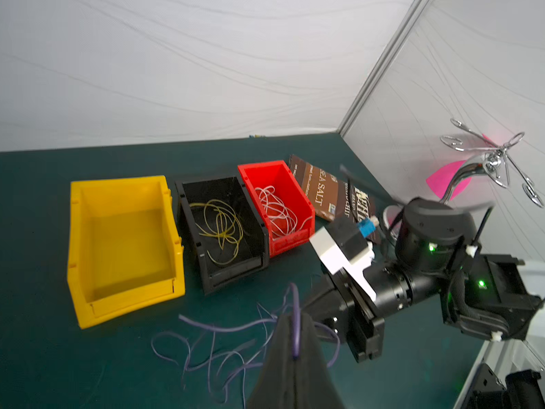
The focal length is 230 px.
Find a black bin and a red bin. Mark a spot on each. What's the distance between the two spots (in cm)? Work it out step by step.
Black bin: at (233, 279), depth ~ 38.3 cm
Red bin: at (290, 242), depth ~ 46.5 cm
Difference in the image plane ~ 10.3 cm
Depth difference = 46.5 - 38.3 = 8.2 cm
Straight-line distance = sqrt(difference in the image plane**2 + depth difference**2) = sqrt(10.3**2 + 8.2**2) = 13.2 cm
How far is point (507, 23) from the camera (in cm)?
53.6
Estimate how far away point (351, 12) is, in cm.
57.3
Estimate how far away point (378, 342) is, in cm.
23.7
